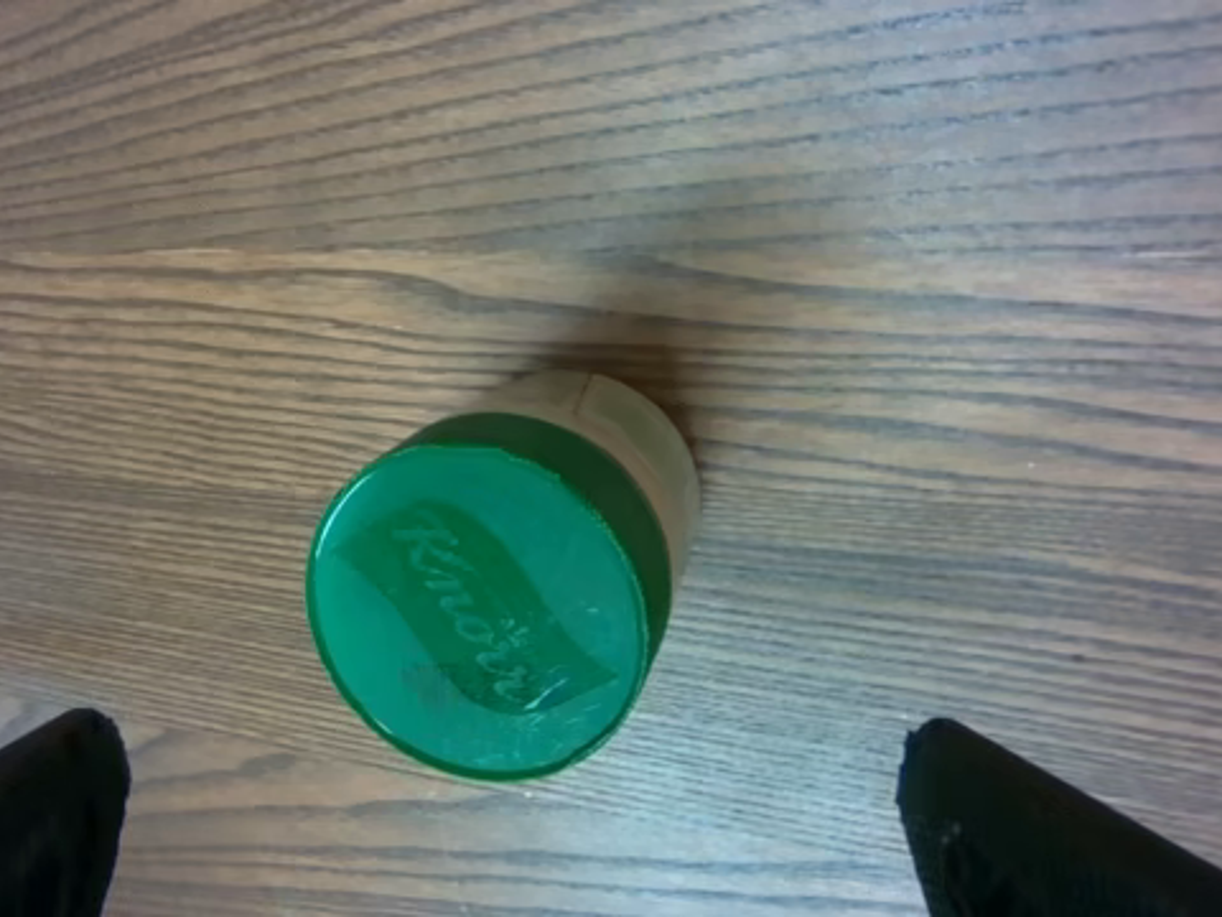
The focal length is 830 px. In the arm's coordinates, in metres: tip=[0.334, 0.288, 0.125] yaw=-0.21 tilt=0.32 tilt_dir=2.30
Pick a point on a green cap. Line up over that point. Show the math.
Green cap: pixel (492, 584)
Where the gripper would land: (605, 601)
Error right in the picture ≈ -0.020 m
Error up in the picture ≈ 0.001 m
Picture right, in the arm's axes = (cos(yaw), sin(yaw)) = (cos(-0.21), sin(-0.21)) = (0.978, -0.208)
Picture up, in the arm's axes = (-sin(yaw), cos(yaw)) = (0.208, 0.978)
Move = error right * picture right + error up * picture up = -0.020 * (0.978, -0.208) + 0.001 * (0.208, 0.978) = (-0.019, 0.005) m
Goal = tip + move = (0.334, 0.288) + (-0.019, 0.005) = (0.315, 0.293) m
Length of the move = sqrt((-0.019)^2 + 0.005^2) = 0.01965 m
Lined up before the move (within 0.02 m)? 0.01965 < 0.02, so yes
